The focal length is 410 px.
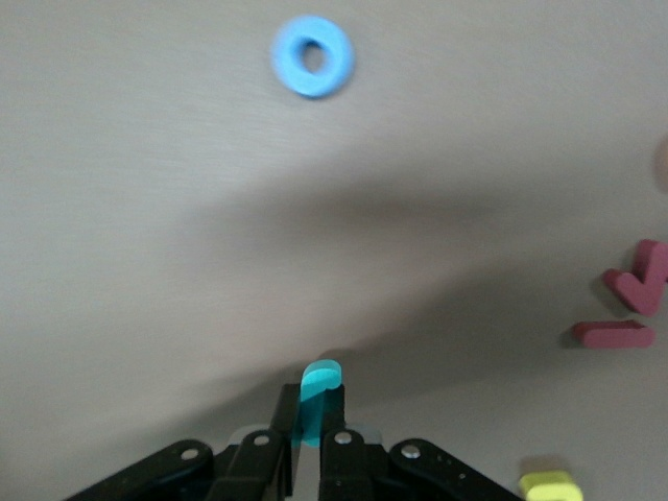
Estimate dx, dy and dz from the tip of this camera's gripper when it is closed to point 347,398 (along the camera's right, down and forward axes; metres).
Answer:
(0.014, -0.001, 0.007)

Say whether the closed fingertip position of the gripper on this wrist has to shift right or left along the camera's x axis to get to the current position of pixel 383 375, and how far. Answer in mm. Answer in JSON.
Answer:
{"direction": "right", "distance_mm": 30}

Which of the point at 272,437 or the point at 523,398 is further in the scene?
the point at 523,398

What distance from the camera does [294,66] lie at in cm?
13.8

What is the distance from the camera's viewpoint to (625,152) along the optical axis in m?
0.15

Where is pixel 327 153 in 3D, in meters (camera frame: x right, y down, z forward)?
(-0.004, -0.038, 0.151)

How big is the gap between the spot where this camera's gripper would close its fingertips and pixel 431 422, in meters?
0.05

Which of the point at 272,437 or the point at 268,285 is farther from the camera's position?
the point at 268,285

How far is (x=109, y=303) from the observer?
6.38 inches

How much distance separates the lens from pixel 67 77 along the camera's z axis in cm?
14.5

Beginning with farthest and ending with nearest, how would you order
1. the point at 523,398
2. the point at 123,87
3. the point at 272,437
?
the point at 523,398
the point at 123,87
the point at 272,437

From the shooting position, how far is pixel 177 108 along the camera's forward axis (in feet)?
0.48

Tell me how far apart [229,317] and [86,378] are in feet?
0.22

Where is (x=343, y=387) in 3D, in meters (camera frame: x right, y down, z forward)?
(0.003, 0.052, 0.158)

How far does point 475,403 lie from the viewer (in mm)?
172

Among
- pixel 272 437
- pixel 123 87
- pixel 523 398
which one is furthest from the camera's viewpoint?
pixel 523 398

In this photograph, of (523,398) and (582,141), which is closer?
(582,141)

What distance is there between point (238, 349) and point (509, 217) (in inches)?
4.74

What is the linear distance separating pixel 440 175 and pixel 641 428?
0.14 m

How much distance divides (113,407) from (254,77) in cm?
14.7

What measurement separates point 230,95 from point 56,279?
100mm

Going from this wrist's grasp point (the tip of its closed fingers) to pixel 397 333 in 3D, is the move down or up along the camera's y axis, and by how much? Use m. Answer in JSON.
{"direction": "up", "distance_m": 0.030}

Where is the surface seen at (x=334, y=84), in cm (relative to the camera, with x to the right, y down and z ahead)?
(-0.1, -5.9, 14.0)

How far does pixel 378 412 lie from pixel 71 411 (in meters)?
0.13

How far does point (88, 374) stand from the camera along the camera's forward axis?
16.8 centimetres

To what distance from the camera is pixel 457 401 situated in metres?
0.17

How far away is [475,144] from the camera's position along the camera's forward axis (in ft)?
0.49
